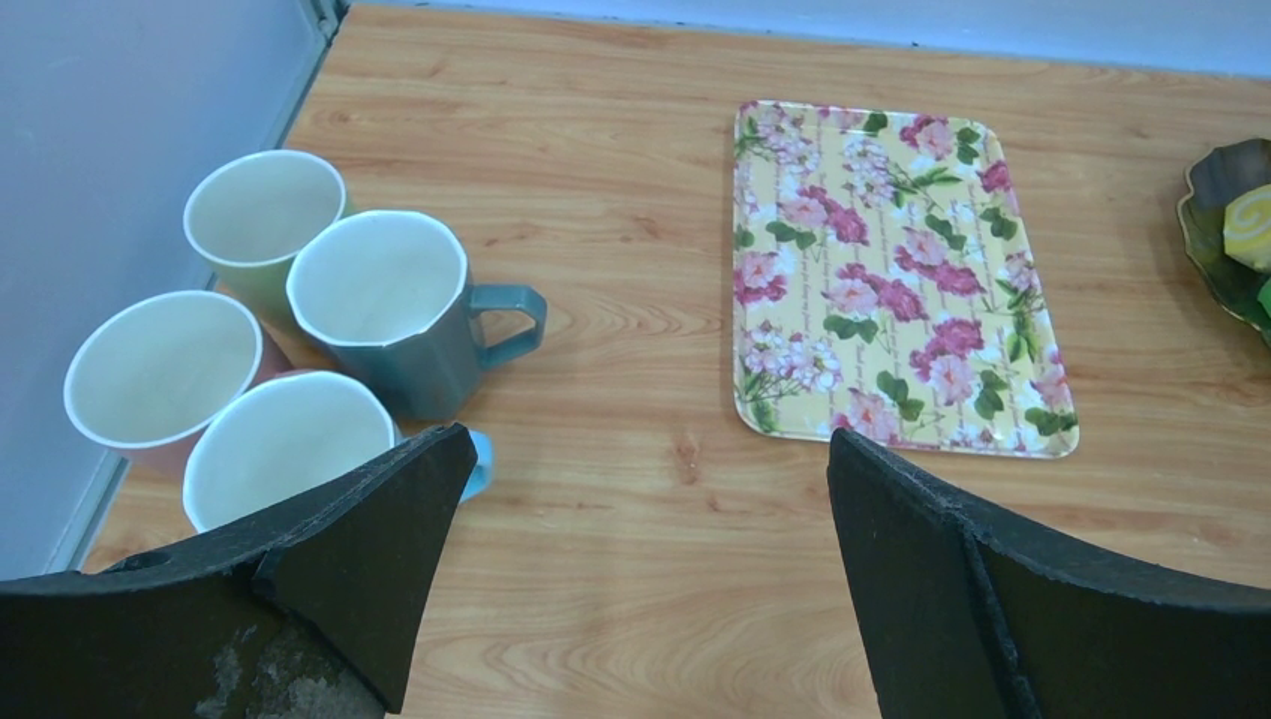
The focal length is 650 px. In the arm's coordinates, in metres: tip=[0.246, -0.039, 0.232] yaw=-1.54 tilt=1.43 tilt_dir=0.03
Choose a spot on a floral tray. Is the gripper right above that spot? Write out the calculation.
Floral tray: at (894, 336)
Spot straight below the gripper: (629, 617)
Gap right in the image ≈ 0.174 m
Gap up in the image ≈ 0.179 m
Image right, in the arm's axes = (cos(yaw), sin(yaw)) = (cos(-1.54), sin(-1.54)) = (0.031, -1.000)
Image up, in the arm's axes = (-sin(yaw), cos(yaw)) = (1.000, 0.031)
Move = gap right × image right + gap up × image up = 0.174 × (0.031, -1.000) + 0.179 × (1.000, 0.031) = (0.184, -0.168) m
New position = tip + move = (0.246, -0.039) + (0.184, -0.168) = (0.430, -0.207) m
Distance to move = √(0.184² + (-0.168)²) = 0.249 m
Lined up (within 0.02 m)? 0.249 ≥ 0.02, so no
